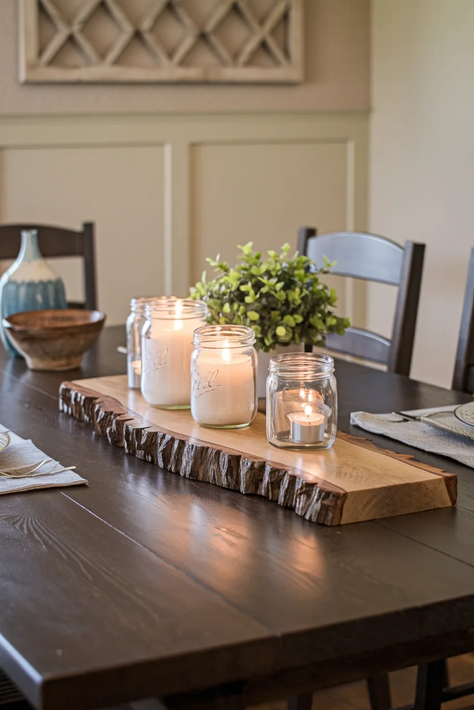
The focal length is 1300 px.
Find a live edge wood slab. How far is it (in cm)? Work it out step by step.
Pixel: (261, 463)
Edge pixels: (60, 406), (452, 503)
Apparent size = √((452 − 60)² + (503 − 406)²) = 404 px
True size ≈ 54.7 cm
Depth = focal length × true size ÷ apparent size = 1300 × 54.7 ÷ 404 = 176.0 cm
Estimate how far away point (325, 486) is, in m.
1.641
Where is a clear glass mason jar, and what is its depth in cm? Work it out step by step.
Pixel: (169, 351)
Edge pixels: (163, 408), (175, 299)
Apparent size = √((175 − 163)² + (408 − 299)²) = 110 px
True size ≈ 17.2 cm
Depth = focal length × true size ÷ apparent size = 1300 × 17.2 ÷ 110 = 203.3 cm
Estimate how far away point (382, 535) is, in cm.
160.9
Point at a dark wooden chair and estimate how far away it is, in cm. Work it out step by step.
Pixel: (377, 269)
Edge pixels: (349, 231), (408, 374)
Apparent size = √((408 − 349)² + (374 − 231)²) = 155 px
True size ≈ 33.3 cm
Depth = focal length × true size ÷ apparent size = 1300 × 33.3 ÷ 155 = 279.3 cm
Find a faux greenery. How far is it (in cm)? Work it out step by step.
Pixel: (273, 298)
Edge pixels: (199, 281), (348, 320)
Apparent size = √((348 − 199)² + (320 − 281)²) = 154 px
True size ≈ 25.6 cm
Depth = focal length × true size ÷ apparent size = 1300 × 25.6 ÷ 154 = 216.1 cm
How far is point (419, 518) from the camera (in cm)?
166.0
